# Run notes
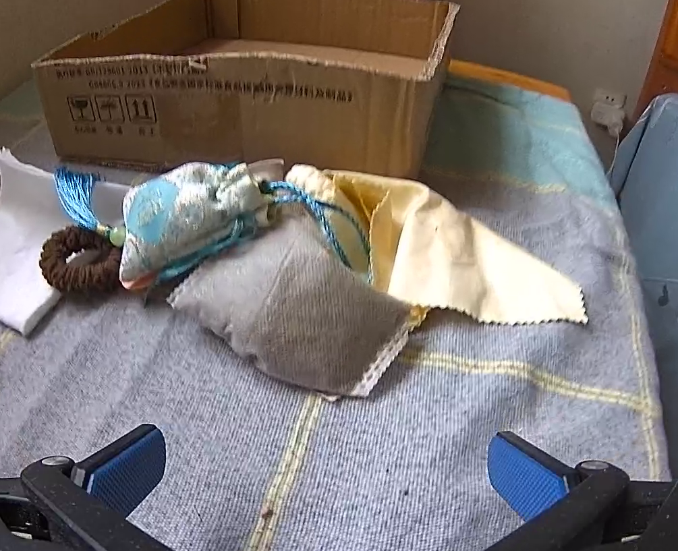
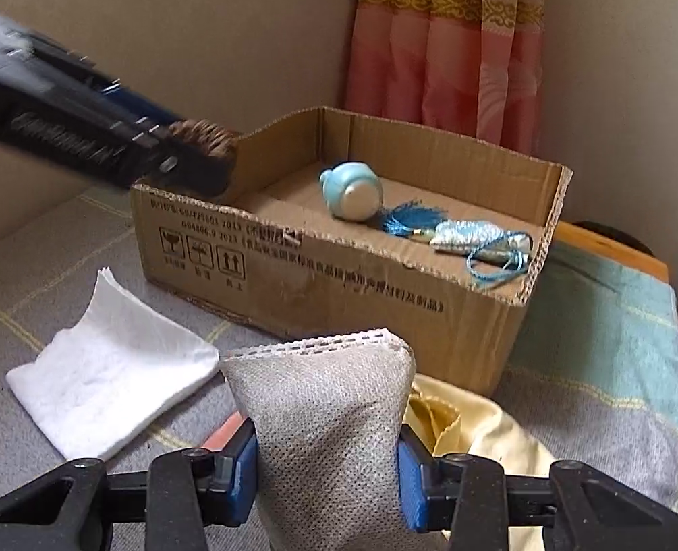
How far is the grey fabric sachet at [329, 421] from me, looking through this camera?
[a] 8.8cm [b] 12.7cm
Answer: b
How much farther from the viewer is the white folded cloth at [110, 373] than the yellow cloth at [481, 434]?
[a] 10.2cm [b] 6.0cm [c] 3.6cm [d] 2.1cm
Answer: c
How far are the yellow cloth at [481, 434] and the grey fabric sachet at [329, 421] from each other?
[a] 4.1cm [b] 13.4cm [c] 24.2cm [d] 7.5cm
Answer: b
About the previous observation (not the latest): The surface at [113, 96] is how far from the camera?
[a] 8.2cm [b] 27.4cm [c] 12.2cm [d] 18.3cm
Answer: b
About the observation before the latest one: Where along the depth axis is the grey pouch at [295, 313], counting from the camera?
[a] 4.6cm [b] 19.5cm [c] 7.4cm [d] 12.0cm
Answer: b
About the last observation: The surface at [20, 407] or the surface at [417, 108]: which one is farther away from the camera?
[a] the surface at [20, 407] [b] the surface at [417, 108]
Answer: b
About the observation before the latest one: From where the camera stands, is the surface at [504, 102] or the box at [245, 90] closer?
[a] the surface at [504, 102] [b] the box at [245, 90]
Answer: b
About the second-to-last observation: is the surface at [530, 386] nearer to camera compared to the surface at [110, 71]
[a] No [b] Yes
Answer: b
